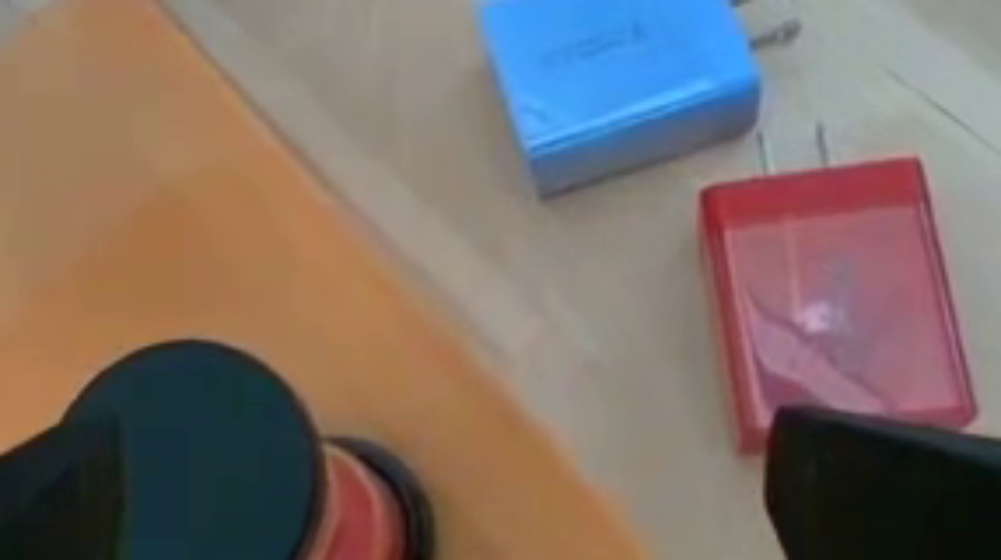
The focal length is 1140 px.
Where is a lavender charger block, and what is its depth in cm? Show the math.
Location: (617, 57)
Opposite edges: (506, 102), (740, 21)
Span in pixels = √((740 − 506)² + (102 − 21)²) = 248 px
Physical span ≈ 5.5 cm
Distance from the camera = focal length × physical span / span in pixels = 1140 × 5.5 / 248 = 25.3 cm
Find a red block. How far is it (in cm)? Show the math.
Location: (831, 292)
Opposite edges: (721, 327), (948, 284)
Span in pixels = √((948 − 721)² + (327 − 284)²) = 231 px
Physical span ≈ 4.5 cm
Distance from the camera = focal length × physical span / span in pixels = 1140 × 4.5 / 231 = 22.2 cm
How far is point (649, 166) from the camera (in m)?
0.28
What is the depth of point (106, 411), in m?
0.19
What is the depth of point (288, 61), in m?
0.32
